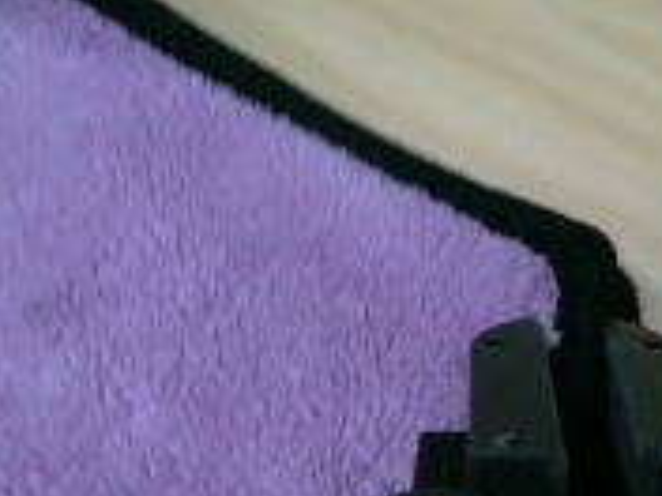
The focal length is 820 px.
Please report the distance between the lens and the point at <449, 43>.
(A) 0.105 m
(B) 0.171 m
(B) 0.171 m
The point at <332, 302> is how far from the camera?
(A) 0.238 m
(B) 0.112 m
(B) 0.112 m
Give me the direct distance from the point at <317, 155> to the point at <201, 358>.
(A) 0.067 m
(B) 0.046 m
(B) 0.046 m
Does the point at <517, 54> lie farther from the camera than the point at <201, 358>?
(A) No
(B) Yes
(B) Yes
